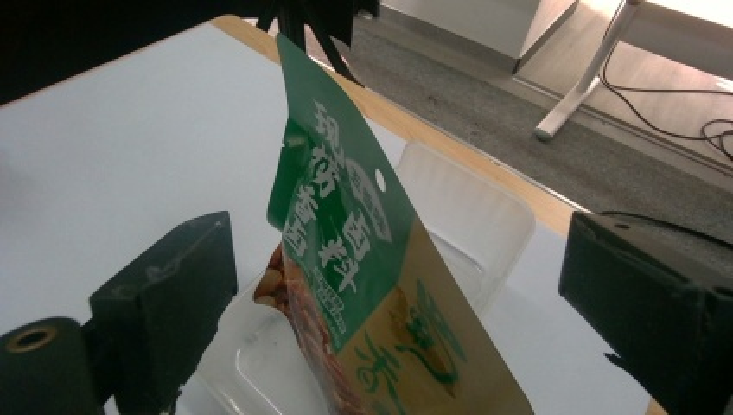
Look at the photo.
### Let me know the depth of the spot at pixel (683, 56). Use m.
1.27 m from the camera.

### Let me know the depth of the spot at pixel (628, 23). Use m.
1.30 m from the camera.

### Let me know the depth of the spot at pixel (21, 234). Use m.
0.36 m from the camera.

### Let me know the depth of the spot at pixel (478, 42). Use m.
1.62 m from the camera.

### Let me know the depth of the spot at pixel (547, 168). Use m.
1.32 m from the camera.

